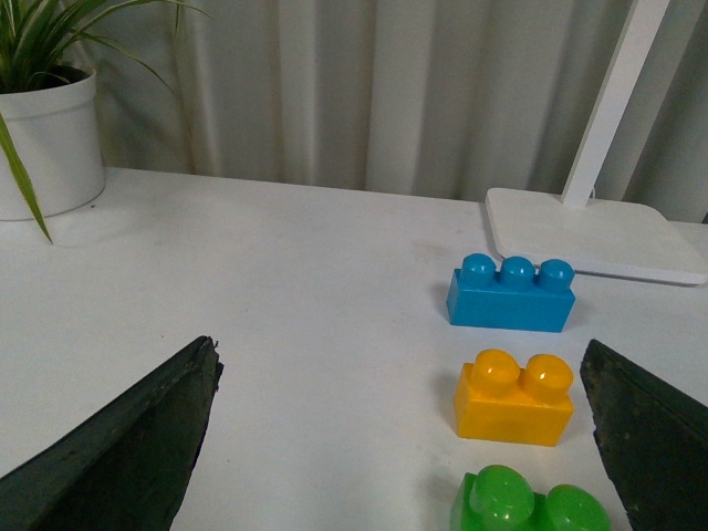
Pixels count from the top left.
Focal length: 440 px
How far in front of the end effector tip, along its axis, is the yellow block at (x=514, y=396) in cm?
11.5

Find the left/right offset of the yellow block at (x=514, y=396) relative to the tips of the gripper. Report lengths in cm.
right: 8.8

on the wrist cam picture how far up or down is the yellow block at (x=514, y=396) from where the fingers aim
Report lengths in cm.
down: 13.3

